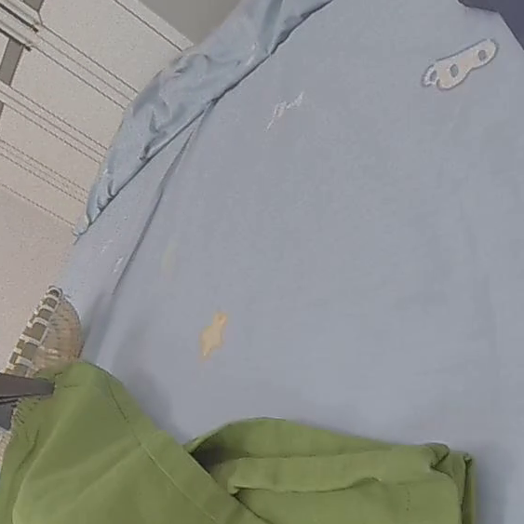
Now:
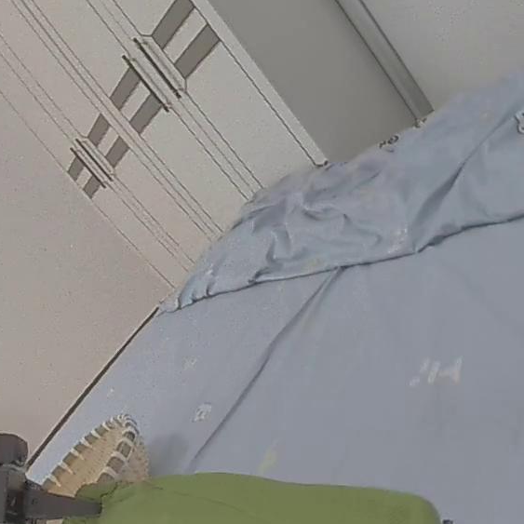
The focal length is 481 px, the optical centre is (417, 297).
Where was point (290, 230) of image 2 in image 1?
[165, 96]
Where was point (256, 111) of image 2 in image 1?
[114, 19]
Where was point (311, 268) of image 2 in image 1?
[189, 119]
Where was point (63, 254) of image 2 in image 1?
out of view
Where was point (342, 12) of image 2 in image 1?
out of view
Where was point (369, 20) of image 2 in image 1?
out of view
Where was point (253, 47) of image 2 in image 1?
out of view
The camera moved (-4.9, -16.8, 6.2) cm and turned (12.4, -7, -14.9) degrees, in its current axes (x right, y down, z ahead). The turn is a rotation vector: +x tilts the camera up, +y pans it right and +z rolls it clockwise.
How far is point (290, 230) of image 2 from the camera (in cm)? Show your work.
Same point in image 1: (165, 96)
Lens distortion: too large to triangulate
Depth by eye ~ 88.2 cm
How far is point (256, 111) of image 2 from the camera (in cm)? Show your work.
Same point in image 1: (114, 19)
Lens distortion: too large to triangulate
Depth by eye ~ 134.6 cm
